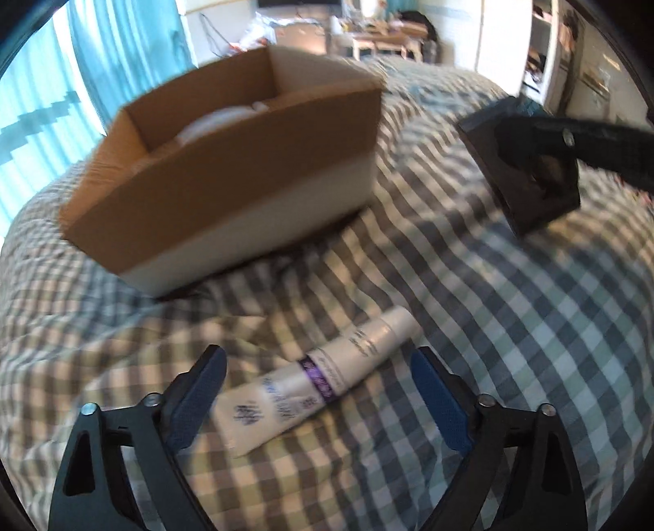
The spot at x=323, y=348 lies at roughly 12 cm from the camera.
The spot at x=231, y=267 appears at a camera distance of 16 cm.
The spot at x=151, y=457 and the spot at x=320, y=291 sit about 13 cm from each other.
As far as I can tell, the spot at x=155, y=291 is 15 cm from the camera.
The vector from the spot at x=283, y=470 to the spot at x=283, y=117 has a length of 16 cm.
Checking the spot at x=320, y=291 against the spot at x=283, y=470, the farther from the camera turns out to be the spot at x=320, y=291.
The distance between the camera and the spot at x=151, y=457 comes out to 4 cm.
